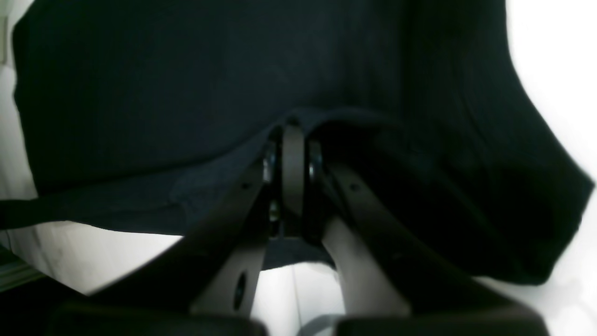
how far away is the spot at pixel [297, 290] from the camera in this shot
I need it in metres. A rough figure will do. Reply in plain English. The spot at pixel [297, 290] appears at a camera distance of 0.21 metres.
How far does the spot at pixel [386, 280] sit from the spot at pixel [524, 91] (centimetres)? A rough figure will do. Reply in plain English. Taking depth into account, the spot at pixel [524, 91] and the spot at pixel [386, 280] are 11 centimetres apart.
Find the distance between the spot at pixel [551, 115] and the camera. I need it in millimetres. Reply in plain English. The distance between the lens and the spot at pixel [551, 115] is 112 millimetres.
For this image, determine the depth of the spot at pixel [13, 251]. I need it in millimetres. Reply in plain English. The estimated depth of the spot at pixel [13, 251] from the camera is 648 millimetres.
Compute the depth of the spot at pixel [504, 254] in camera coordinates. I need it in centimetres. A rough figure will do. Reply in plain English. The estimated depth of the spot at pixel [504, 254] from the camera is 12 centimetres.
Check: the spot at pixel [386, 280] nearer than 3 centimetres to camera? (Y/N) N
